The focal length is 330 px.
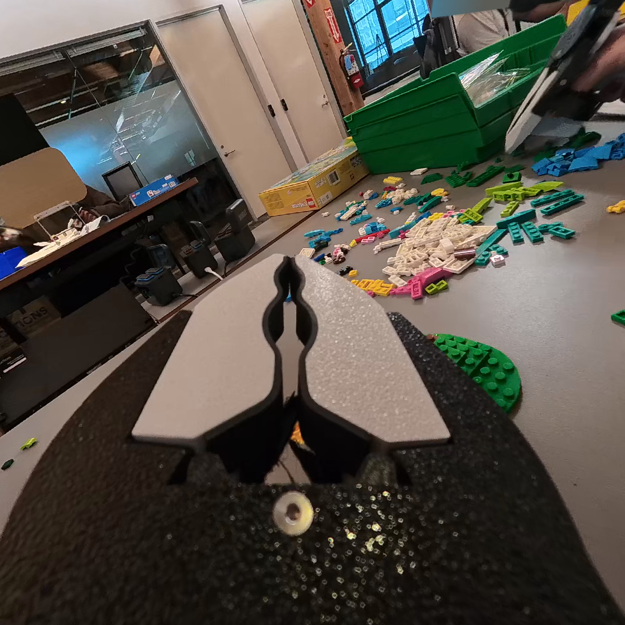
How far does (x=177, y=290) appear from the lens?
0.560m

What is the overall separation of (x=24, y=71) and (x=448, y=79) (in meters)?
4.183

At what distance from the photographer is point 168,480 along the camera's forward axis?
0.058 metres

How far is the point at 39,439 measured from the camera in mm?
352

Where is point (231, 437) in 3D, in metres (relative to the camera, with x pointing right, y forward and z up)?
(-0.017, 0.067, -0.024)

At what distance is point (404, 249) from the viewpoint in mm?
354

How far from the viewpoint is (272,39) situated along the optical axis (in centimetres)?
407.8

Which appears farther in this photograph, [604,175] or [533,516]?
[604,175]

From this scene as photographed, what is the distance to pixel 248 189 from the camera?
4.255 metres

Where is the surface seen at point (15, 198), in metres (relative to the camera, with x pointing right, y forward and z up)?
(-1.225, 1.241, 0.471)

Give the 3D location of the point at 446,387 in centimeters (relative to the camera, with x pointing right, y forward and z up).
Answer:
(2.9, 7.8, -1.6)

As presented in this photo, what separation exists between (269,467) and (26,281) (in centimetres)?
173.2

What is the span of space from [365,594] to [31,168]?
70.00 inches

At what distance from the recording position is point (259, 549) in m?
0.049

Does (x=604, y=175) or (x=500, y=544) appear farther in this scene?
(x=604, y=175)

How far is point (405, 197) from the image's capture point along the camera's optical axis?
0.488m

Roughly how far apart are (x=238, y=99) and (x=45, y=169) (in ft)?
11.265

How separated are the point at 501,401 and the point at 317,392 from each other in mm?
141

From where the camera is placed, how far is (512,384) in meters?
0.185

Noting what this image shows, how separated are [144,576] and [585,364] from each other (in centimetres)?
21.0
